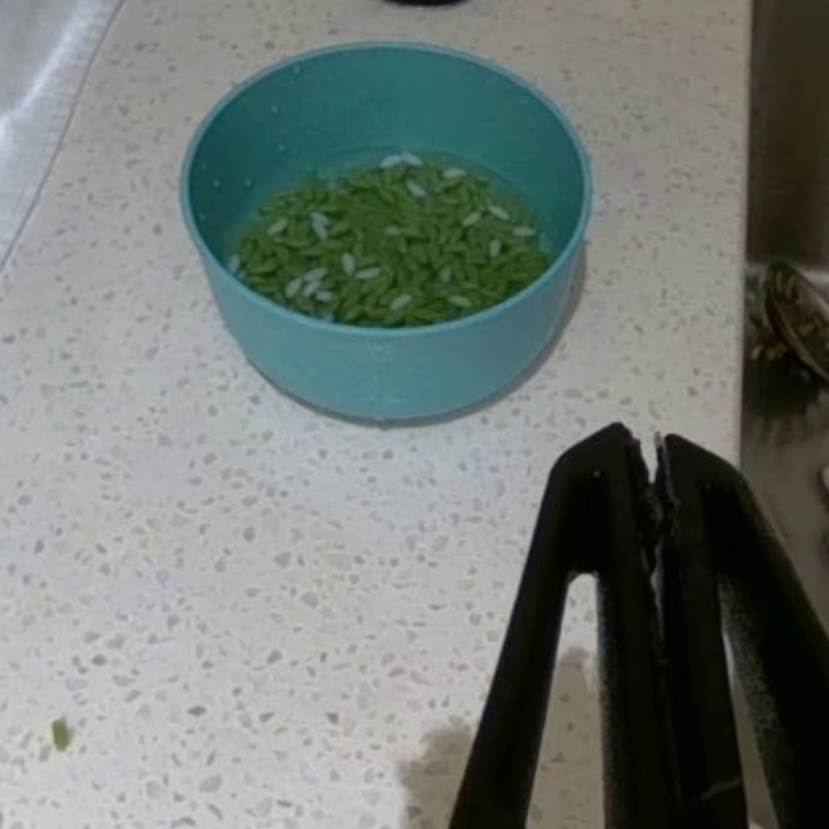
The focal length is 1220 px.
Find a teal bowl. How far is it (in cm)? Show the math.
Position in the image: (355, 102)
Endpoints: (387, 44), (387, 419)
Size in pixels = 419 - 44 = 375 px
Physical size ≈ 10.6 cm
Distance = focal length * physical size / size in pixels = 1220 * 10.6 / 375 = 34.5 cm
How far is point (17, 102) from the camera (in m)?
0.389
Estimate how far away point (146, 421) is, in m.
0.343
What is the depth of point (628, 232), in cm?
38.4
